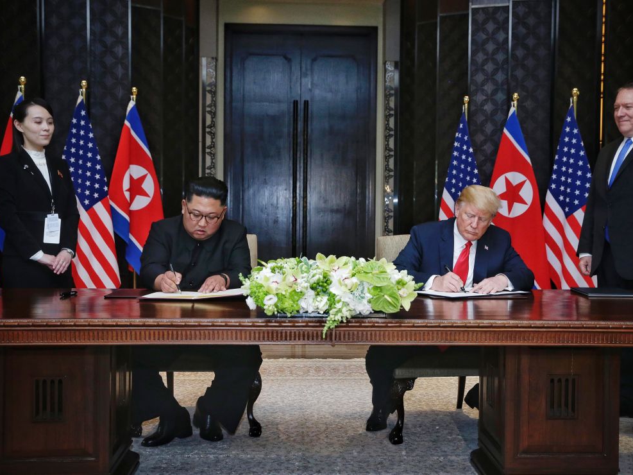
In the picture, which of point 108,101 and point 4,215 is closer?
point 4,215

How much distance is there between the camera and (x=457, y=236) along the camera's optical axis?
9.42 ft

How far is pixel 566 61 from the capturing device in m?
4.74

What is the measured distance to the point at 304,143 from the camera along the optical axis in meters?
6.28

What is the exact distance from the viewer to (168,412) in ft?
8.43

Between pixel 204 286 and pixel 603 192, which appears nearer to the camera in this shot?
pixel 204 286

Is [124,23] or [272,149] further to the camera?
[272,149]

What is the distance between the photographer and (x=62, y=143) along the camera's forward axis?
4.68m

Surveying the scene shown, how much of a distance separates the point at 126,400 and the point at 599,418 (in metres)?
1.64

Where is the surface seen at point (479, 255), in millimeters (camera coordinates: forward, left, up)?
(2809, -733, -82)

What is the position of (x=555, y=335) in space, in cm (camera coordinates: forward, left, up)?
(177, -68, -28)

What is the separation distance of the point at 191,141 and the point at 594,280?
11.7 ft

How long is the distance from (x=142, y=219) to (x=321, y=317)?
10.2ft

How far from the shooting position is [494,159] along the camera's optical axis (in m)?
4.89

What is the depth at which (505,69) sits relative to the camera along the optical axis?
4.87m

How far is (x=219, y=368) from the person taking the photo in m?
2.57

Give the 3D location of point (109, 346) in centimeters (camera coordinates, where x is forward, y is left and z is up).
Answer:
(204, 67, -35)

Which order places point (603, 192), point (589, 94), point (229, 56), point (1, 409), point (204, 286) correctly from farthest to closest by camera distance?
point (229, 56) > point (589, 94) > point (603, 192) > point (204, 286) > point (1, 409)

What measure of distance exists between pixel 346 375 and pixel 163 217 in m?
1.99

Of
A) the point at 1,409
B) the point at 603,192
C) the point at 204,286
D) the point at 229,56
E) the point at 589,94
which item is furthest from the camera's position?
the point at 229,56

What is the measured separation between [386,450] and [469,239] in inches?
38.3

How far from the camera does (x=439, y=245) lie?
2.85m

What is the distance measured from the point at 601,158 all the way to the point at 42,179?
9.43 feet
